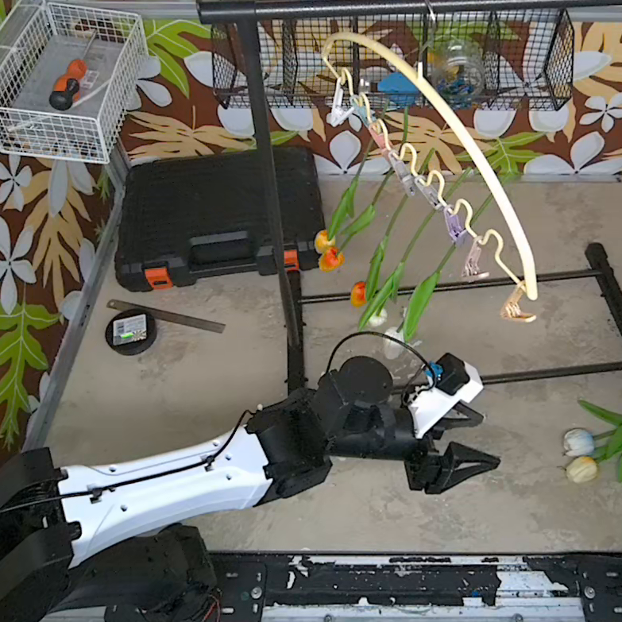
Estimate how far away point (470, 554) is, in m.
0.790
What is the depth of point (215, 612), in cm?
74.2
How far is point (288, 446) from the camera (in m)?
0.581
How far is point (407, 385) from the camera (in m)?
0.616
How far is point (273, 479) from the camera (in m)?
0.550
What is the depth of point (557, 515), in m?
0.825
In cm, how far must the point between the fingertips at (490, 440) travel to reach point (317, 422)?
22.2
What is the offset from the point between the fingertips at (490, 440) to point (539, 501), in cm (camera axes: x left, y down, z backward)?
-10.1, 14.1, -15.2
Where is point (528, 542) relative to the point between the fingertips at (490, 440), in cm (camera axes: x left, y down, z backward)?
-7.6, 18.3, -11.9
